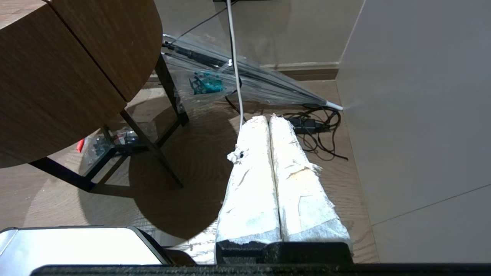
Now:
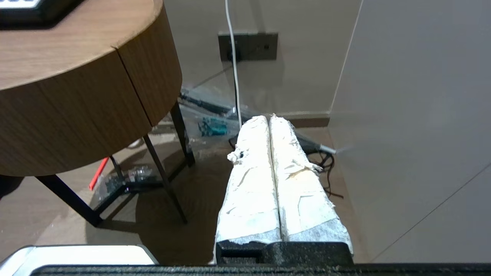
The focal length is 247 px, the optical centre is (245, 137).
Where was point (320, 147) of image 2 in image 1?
[326, 103]
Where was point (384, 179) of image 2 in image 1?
[400, 150]
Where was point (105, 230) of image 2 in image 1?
[98, 195]
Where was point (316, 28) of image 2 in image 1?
out of view
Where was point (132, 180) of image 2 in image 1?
[122, 141]
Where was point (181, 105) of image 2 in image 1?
[168, 57]
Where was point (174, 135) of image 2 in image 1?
[163, 91]
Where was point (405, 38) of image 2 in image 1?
out of view
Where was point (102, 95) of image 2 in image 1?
[44, 72]
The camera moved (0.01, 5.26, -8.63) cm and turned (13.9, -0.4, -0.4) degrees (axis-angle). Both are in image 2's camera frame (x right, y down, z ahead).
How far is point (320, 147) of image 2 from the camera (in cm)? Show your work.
Match in image 1: (326, 103)
Lens distortion: small
Without the rotation = (326, 103) rotated by (-13.9, 0.4, 0.4) degrees = (328, 164)
Disparity in y = 164 - 147 = 17 px
Pixels from centre = 164 - 137 = 27 px
Depth = (focal length · move down - pixels from centre · move ahead) / disparity = (247 · 5.26 - 27 · (-8.63)) / 17 = (1299.22 - (-233.01)) / 17 = 1532.23 / 17 = 90.1 cm
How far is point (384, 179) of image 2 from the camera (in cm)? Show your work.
Match in image 1: (400, 150)
Lens distortion: small
Without the rotation = (400, 150) rotated by (-13.9, 0.4, 0.4) degrees = (409, 213)
Disparity in y = 213 - 179 = 34 px
Pixels from centre = 213 - 137 = 76 px
Depth = (focal length · move down - pixels from centre · move ahead) / disparity = (247 · 5.26 - 76 · (-8.63)) / 34 = (1299.22 - (-655.88)) / 34 = 1955.1 / 34 = 57.5 cm
